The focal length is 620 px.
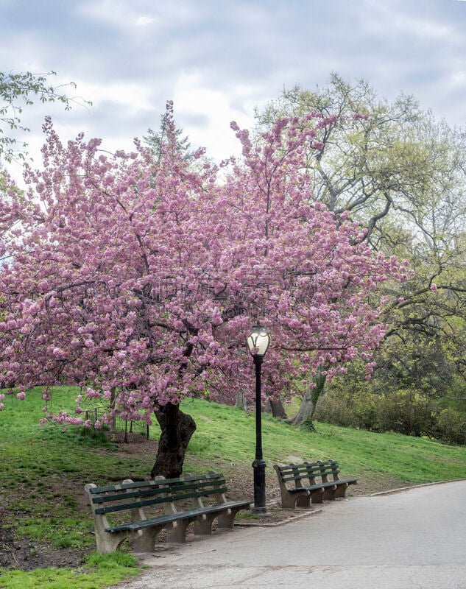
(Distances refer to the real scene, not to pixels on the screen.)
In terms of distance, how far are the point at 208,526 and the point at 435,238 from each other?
56.3 ft

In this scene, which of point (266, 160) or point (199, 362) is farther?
point (266, 160)

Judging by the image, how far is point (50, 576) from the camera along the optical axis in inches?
257

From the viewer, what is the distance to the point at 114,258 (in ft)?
35.2

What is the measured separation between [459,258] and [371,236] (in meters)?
3.64

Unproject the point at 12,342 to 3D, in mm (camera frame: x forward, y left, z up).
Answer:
(10031, 3560, -777)

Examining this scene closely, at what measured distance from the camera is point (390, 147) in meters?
24.5

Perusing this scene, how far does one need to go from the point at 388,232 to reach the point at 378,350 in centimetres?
535

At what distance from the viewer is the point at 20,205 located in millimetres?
12578

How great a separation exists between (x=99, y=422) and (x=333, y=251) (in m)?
5.26

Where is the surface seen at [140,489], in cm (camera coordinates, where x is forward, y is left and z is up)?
(1260, 186, -394)

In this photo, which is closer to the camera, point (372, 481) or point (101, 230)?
point (101, 230)

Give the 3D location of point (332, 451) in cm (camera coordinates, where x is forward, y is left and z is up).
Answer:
(2248, -359, -568)

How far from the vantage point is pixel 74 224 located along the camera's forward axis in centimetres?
1129

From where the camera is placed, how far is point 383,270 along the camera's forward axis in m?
12.6

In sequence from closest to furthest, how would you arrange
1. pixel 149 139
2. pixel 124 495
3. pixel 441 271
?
pixel 124 495 < pixel 441 271 < pixel 149 139

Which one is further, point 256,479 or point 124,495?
point 256,479

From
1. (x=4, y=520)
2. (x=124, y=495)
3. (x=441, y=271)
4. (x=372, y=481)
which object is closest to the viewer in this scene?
(x=124, y=495)

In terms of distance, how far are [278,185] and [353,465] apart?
11.7 metres

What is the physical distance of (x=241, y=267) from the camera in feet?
33.7

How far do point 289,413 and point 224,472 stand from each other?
1090 inches

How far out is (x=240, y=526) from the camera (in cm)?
1028

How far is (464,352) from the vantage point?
2297 centimetres
